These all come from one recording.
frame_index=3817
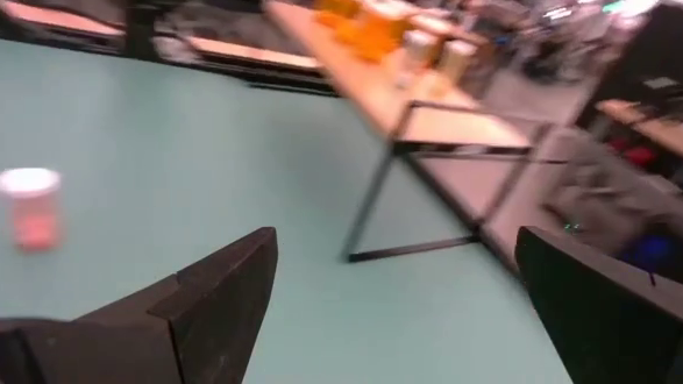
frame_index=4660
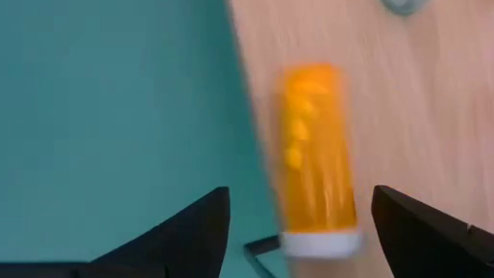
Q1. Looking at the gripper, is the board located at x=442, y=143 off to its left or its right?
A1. Right

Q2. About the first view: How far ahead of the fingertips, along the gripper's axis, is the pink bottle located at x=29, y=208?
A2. 135 mm

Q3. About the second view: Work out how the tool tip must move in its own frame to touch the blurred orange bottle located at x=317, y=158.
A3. 6 mm to the right, 14 mm up, 3 mm forward

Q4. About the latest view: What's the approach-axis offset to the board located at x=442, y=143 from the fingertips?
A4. 31 mm

